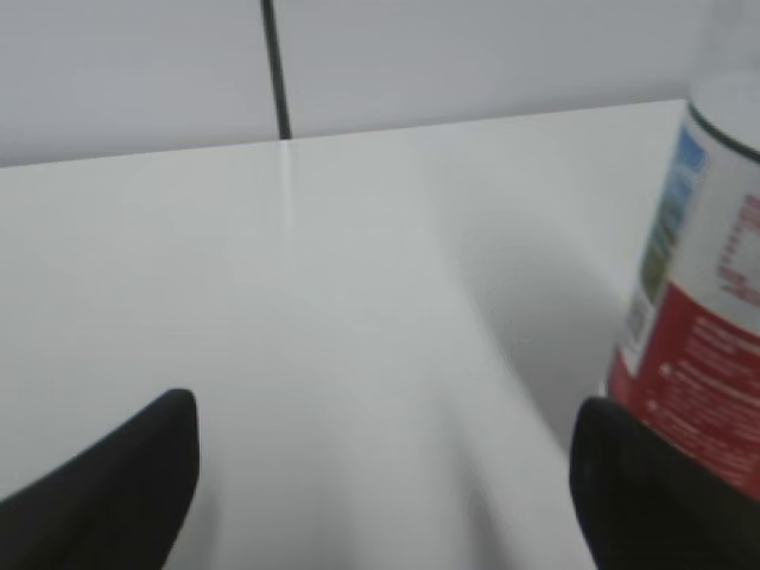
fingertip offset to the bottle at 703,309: 7 centimeters to the right, 2 centimeters up, 1 centimeter forward
